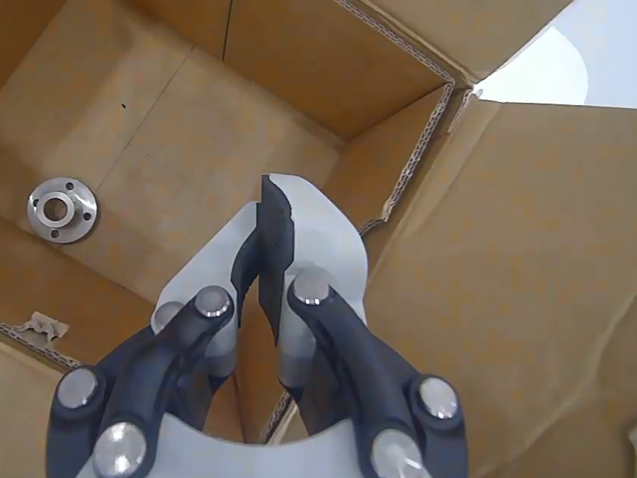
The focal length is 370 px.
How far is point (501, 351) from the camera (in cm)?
14.4
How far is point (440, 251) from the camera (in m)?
0.180
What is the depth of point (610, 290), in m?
0.126
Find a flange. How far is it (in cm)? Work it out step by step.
Position in the image: (64, 212)
Edges: (27, 211), (99, 211)
Size in the image = 99 − 27 = 72 px
Physical size ≈ 5.7 cm
Distance from the camera = focal length × physical size / size in the image = 370 × 5.7 / 72 = 29.3 cm
